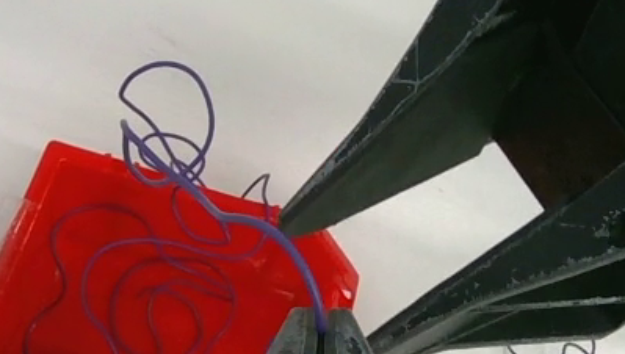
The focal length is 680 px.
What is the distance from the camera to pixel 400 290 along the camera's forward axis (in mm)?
435

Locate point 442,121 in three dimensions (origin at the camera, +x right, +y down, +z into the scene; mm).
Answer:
(36, -15, 188)

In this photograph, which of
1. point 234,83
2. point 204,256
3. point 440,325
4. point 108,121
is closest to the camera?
point 440,325

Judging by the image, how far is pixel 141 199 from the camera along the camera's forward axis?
35.0 centimetres

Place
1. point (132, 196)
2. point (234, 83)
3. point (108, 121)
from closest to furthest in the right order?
point (132, 196) → point (108, 121) → point (234, 83)

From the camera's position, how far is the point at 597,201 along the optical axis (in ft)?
0.466

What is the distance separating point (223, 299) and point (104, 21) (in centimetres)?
20.6

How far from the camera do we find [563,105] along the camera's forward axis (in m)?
0.182

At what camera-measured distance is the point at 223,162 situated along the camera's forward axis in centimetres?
44.0

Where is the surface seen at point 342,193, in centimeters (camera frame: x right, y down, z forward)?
(0.8, 0.5, 19.1)

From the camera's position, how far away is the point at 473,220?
478 mm

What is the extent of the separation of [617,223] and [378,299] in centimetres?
29.5

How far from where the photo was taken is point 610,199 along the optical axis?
14.0 cm

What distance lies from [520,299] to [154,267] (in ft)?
0.877

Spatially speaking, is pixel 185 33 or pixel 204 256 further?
pixel 185 33

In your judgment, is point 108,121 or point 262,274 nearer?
point 262,274

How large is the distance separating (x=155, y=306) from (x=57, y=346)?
0.056 metres

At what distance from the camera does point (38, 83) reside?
1.402ft

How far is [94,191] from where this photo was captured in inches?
13.55

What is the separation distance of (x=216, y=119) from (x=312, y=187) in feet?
0.903

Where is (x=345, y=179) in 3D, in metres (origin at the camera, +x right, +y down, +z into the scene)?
(0.009, 0.001, 0.186)

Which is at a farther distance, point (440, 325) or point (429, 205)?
point (429, 205)

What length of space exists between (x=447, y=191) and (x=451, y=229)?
3.0cm
